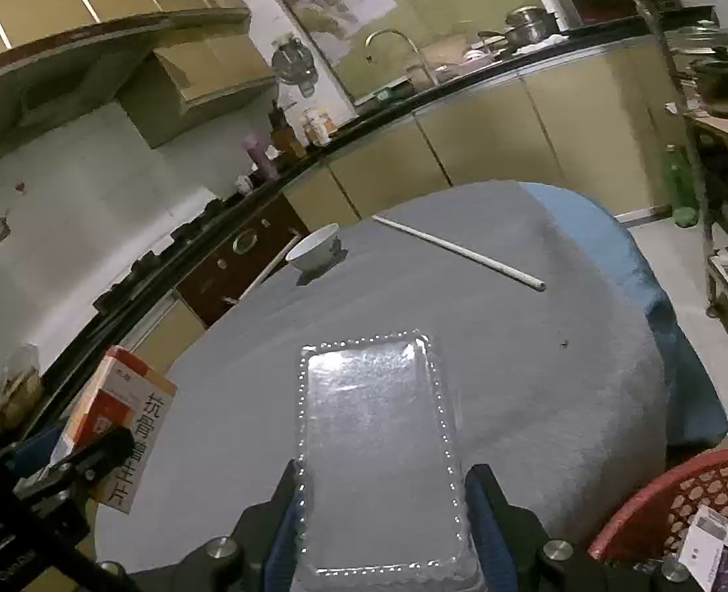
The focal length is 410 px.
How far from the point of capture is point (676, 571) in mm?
51

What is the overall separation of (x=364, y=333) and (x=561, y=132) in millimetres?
1271

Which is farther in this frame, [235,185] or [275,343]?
[235,185]

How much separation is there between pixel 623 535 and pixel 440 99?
150.7 cm

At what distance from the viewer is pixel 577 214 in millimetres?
446

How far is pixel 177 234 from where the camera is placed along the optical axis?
132.0 centimetres

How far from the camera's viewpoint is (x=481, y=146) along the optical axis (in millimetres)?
1442

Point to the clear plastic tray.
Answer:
(378,460)

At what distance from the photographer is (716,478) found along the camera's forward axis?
187 mm

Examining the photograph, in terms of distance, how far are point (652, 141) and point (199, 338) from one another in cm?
163.1

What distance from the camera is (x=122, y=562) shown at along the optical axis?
0.359 metres

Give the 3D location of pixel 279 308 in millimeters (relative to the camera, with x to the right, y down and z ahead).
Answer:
(-155, 21, 741)

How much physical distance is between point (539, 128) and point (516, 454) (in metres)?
1.420

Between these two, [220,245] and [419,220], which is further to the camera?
[220,245]

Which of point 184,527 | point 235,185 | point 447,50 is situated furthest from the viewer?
point 235,185

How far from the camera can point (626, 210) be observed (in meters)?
1.367

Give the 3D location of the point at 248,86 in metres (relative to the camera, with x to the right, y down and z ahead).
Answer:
(-0.580, -1.073, 1.806)

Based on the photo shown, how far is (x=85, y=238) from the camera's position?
50.02 inches
